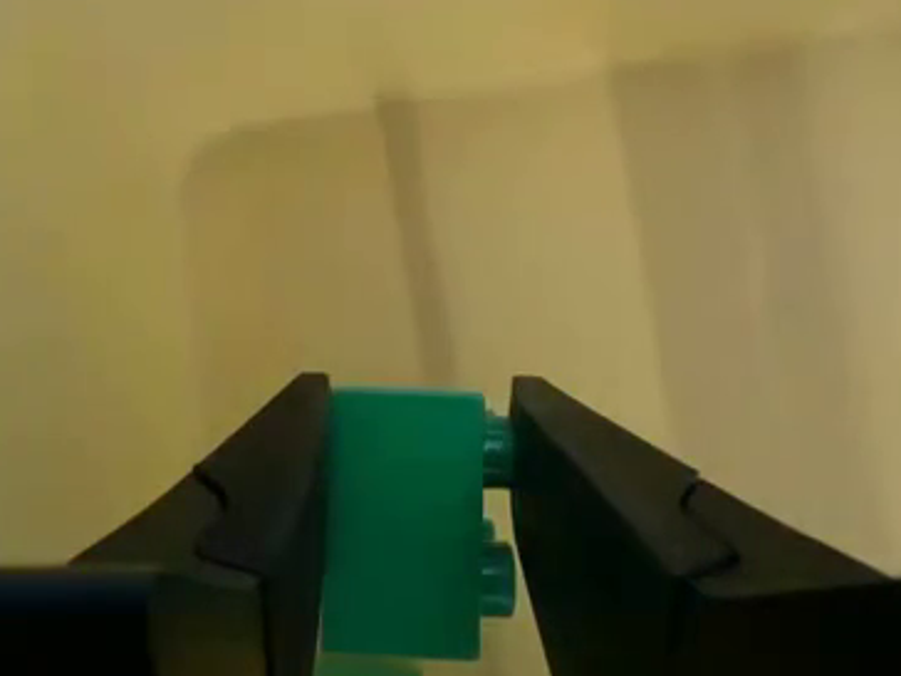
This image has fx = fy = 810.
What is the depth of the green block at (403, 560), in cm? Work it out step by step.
Actual span ≈ 3.1 cm
Endpoints: (400, 654), (409, 391)
Span in pixels = √((409 - 400)² + (654 - 391)²) = 263 px
Depth = focal length × actual span / span in pixels = 810 × 3.1 / 263 = 9.5 cm
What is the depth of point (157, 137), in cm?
15.4
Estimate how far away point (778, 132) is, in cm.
14.9
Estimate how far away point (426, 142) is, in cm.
15.2
